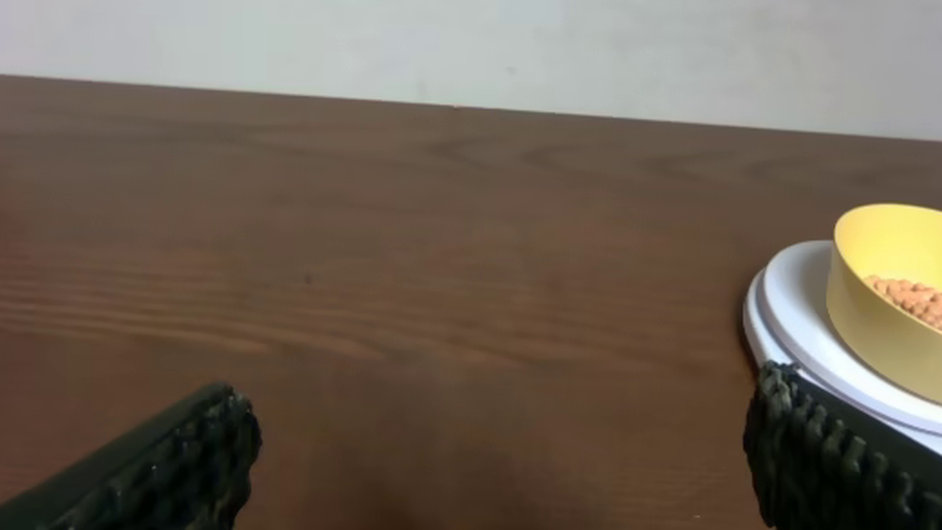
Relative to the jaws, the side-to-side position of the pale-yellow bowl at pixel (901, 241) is 22.7 cm to the right.
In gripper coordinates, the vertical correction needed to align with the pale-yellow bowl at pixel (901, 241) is 9.2 cm down.
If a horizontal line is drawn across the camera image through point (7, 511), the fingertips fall above it.
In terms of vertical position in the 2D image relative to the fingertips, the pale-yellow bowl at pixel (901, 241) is further up.
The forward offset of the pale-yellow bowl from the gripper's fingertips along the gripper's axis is 21.9 cm.
